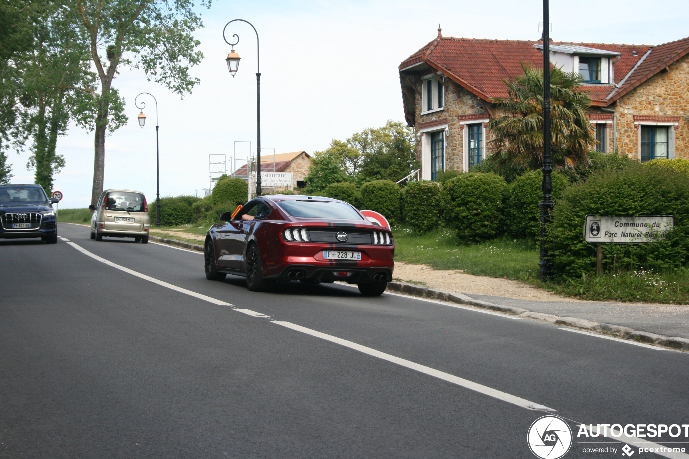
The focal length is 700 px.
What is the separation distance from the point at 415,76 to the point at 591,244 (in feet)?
83.0

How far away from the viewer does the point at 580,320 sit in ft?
27.7

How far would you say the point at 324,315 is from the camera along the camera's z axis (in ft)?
28.1

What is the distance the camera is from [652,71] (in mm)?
31414

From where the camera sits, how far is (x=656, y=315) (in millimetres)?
8859

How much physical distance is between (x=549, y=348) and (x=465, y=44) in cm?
2930

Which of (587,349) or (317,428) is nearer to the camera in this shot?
(317,428)

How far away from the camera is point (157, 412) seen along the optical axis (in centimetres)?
449

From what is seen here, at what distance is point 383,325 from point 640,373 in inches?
115

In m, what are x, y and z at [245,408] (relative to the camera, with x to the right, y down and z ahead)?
(-0.65, 1.17, 4.58)

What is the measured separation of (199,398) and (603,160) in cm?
2281

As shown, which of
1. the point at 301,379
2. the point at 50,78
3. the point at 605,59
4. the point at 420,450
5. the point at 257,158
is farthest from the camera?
the point at 50,78

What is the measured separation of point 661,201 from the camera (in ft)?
37.2

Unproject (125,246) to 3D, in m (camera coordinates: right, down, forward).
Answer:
(-7.13, 0.56, 22.88)

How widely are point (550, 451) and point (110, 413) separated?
2693 millimetres

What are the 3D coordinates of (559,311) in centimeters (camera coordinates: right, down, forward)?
(282, 108, 922)

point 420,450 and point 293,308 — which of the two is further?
point 293,308

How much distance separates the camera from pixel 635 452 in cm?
390

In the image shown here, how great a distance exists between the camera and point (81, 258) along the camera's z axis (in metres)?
17.2

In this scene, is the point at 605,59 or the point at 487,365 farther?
the point at 605,59

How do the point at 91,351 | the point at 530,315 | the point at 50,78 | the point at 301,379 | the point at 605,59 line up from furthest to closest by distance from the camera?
the point at 50,78, the point at 605,59, the point at 530,315, the point at 91,351, the point at 301,379

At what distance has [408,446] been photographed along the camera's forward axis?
3899 millimetres

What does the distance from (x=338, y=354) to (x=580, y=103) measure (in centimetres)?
1941
